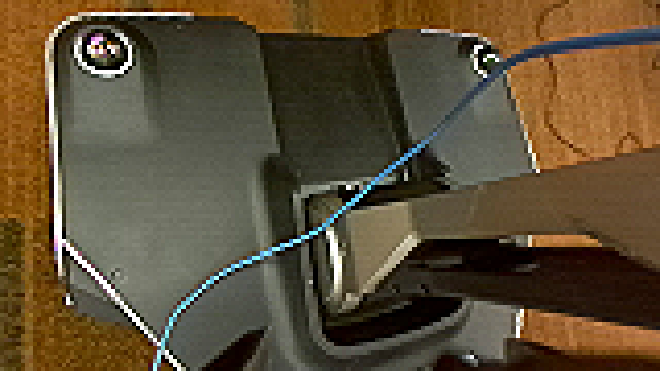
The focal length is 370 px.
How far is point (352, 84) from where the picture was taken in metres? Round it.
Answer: 0.54
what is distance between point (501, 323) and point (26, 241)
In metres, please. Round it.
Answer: 0.70
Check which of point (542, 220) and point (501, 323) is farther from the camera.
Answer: point (501, 323)
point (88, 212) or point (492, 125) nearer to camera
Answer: point (88, 212)
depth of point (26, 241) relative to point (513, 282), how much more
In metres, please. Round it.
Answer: 0.35
